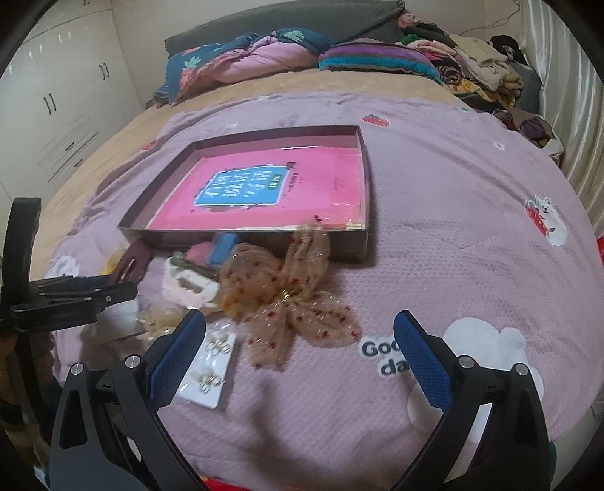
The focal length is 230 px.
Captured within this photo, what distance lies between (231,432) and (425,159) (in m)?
0.391

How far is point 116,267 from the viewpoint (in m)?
0.211

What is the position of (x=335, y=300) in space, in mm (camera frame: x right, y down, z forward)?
(27, 39, 170)

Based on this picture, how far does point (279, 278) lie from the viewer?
167mm

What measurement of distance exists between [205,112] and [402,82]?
741 millimetres

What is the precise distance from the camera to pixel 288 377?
0.491 feet

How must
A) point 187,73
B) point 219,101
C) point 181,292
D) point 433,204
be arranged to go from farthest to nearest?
point 187,73
point 219,101
point 433,204
point 181,292

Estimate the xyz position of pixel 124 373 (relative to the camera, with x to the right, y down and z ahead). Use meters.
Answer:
(-0.062, 0.044, 0.055)

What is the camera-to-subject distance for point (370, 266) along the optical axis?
0.646 feet

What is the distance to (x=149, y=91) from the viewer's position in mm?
1821

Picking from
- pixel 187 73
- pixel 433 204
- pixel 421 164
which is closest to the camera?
pixel 433 204

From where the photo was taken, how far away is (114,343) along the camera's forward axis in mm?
172

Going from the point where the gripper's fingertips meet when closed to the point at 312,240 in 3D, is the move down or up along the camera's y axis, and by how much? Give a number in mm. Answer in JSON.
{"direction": "up", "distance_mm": 42}

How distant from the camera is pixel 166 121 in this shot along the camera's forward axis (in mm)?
769

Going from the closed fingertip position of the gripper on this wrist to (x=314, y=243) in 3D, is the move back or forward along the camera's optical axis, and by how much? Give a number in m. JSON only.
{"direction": "forward", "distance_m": 0.038}

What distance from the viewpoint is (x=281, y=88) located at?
717 mm

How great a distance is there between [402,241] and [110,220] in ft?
1.527

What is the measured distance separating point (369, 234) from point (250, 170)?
201 millimetres

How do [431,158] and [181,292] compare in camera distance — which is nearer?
[181,292]

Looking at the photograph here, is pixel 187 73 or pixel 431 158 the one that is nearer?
pixel 431 158

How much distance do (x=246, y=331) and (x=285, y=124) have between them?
0.394 metres

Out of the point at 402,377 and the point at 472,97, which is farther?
the point at 472,97

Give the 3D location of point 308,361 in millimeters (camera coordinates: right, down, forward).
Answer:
(6, 83, 156)

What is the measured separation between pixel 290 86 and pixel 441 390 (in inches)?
36.46

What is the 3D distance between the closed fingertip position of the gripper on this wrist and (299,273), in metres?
0.042

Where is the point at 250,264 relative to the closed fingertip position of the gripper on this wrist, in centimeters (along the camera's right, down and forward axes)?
(-3.5, -2.5, 2.7)

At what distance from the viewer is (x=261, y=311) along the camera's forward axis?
0.158 meters
